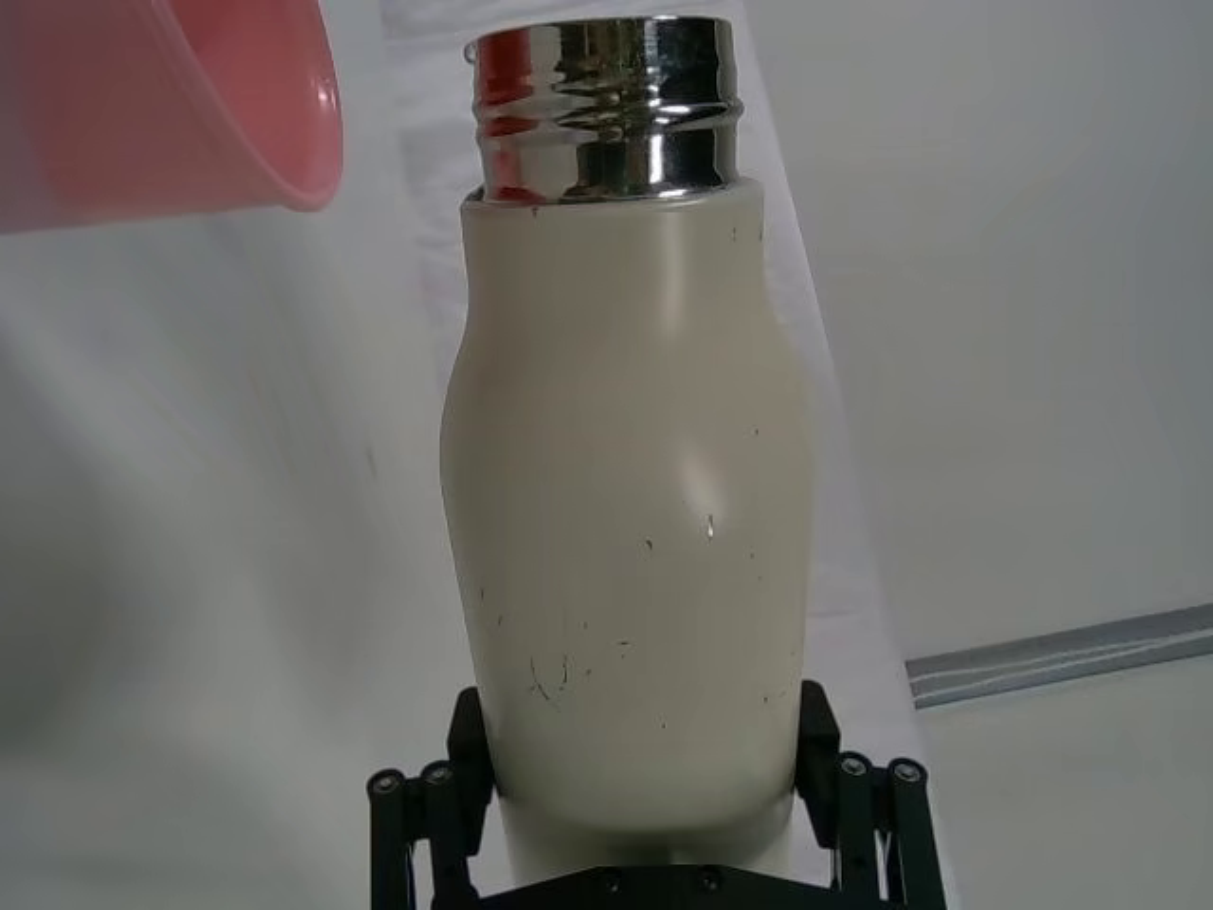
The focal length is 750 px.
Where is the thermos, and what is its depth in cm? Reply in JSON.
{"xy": [626, 514], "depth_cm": 11.9}
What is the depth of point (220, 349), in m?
0.251
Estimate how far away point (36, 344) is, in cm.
16.8
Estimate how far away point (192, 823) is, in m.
0.188
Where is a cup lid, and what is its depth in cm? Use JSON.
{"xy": [192, 114], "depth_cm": 9.0}
